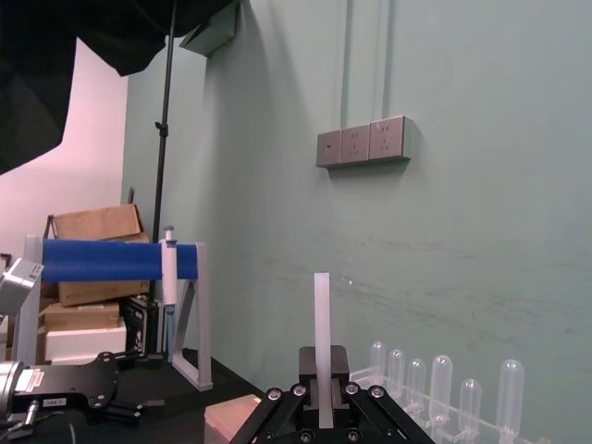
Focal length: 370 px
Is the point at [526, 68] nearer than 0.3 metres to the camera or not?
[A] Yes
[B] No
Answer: B
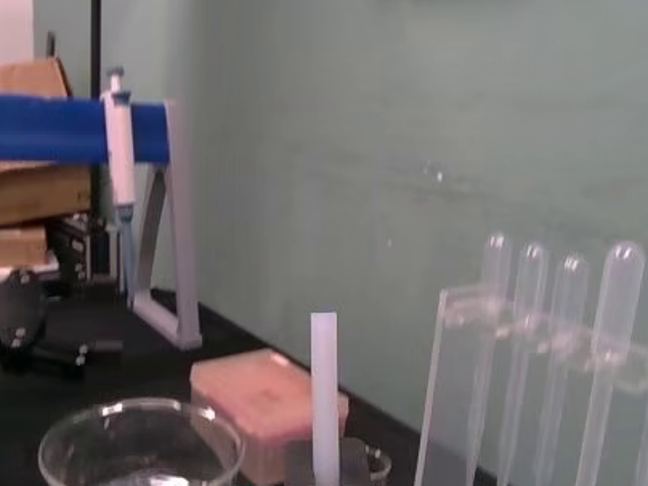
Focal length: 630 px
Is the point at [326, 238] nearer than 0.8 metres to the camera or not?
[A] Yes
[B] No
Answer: B
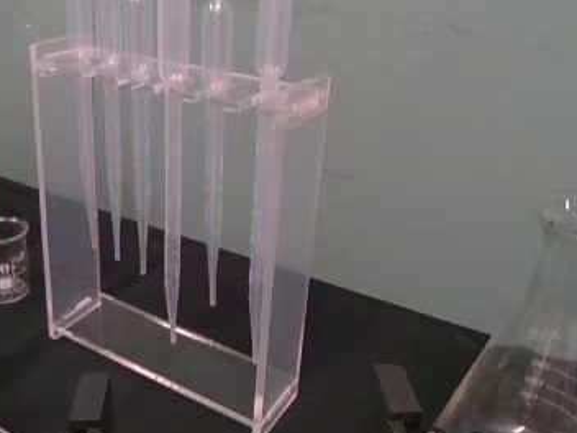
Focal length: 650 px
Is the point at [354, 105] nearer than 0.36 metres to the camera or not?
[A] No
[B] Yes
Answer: A
